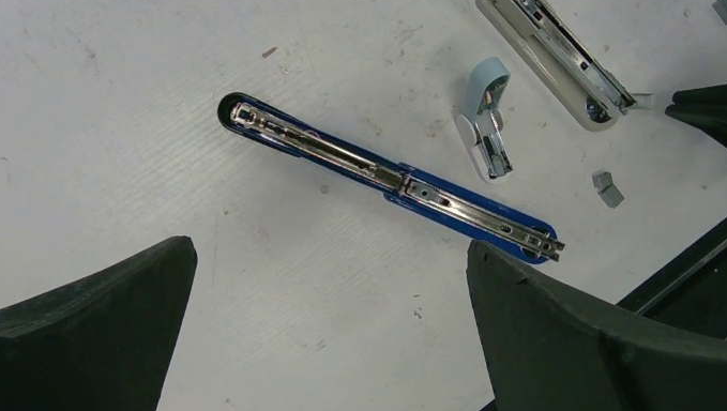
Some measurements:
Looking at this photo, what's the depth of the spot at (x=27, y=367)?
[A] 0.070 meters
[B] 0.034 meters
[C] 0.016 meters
[A]
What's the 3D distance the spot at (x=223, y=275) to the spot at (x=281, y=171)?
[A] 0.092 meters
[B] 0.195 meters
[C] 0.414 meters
[A]
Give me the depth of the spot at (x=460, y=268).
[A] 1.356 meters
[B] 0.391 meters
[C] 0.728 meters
[B]
